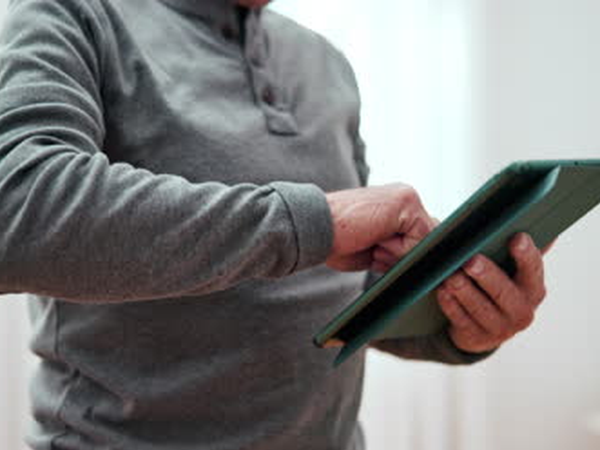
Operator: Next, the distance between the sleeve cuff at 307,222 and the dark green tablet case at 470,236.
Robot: 147 mm
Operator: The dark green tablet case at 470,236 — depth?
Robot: 795 mm
